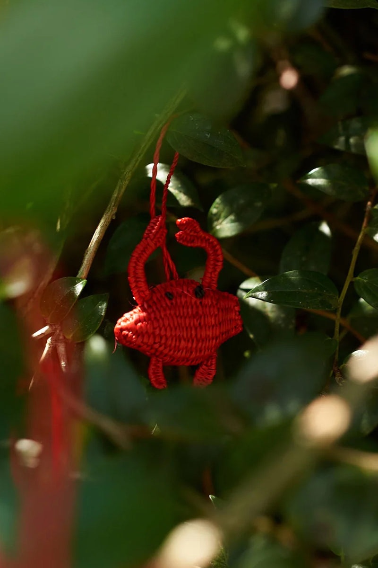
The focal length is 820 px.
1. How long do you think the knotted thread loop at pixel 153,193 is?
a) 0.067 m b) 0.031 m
a)
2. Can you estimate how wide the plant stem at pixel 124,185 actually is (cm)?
0.4 cm
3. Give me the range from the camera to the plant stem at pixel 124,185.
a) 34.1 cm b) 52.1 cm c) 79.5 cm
a)
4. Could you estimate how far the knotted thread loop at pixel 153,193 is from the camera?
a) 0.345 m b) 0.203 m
a)
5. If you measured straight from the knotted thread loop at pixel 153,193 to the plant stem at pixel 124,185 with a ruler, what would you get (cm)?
1.3 cm
